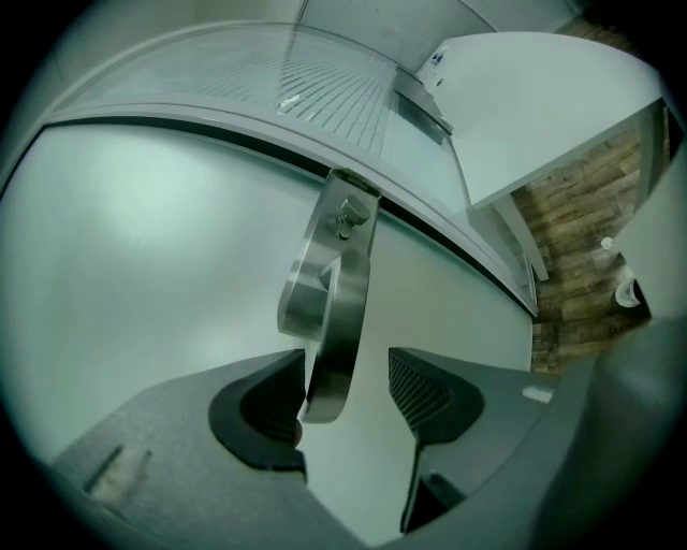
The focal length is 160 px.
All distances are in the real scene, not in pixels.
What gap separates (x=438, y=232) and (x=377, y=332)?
0.609 ft

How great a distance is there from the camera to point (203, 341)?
10.0cm

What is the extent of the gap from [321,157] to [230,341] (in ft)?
0.675

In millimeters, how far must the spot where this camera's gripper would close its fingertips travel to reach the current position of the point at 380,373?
87

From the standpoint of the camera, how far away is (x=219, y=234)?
0.407 ft

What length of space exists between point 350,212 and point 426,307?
0.548 ft

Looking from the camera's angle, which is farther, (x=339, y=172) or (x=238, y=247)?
(x=339, y=172)

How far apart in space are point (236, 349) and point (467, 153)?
619 mm

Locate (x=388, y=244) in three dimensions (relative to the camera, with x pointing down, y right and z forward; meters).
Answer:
(-0.037, 0.057, 0.210)

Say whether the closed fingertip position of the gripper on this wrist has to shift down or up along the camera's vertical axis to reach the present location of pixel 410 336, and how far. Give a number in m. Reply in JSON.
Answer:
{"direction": "down", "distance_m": 0.029}

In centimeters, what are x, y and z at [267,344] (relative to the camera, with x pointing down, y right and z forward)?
(6.1, -6.5, 12.2)

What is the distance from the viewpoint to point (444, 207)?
23.7 cm

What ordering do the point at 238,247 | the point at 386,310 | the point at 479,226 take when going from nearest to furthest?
the point at 238,247
the point at 386,310
the point at 479,226

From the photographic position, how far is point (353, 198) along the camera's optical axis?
149 mm

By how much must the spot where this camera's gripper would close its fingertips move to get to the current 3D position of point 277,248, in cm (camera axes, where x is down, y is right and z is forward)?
(-7.5, -7.1, 3.5)

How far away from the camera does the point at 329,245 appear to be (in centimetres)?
14.8

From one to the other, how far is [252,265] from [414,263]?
20.4 cm

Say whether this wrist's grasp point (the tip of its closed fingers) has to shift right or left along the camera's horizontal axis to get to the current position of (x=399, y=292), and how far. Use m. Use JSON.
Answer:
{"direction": "right", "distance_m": 0.062}

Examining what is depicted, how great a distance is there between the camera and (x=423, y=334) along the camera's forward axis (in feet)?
0.652

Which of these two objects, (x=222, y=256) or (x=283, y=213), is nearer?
(x=222, y=256)

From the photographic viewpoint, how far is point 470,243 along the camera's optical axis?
0.844 feet

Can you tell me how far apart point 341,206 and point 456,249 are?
0.239m

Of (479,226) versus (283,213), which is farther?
(479,226)

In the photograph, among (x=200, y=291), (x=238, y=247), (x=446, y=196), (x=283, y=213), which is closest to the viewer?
(x=200, y=291)

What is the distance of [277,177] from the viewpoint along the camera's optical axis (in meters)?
0.161

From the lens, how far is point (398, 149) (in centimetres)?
28.6

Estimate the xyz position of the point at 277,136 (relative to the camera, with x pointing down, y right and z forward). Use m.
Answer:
(-0.153, -0.076, 0.144)
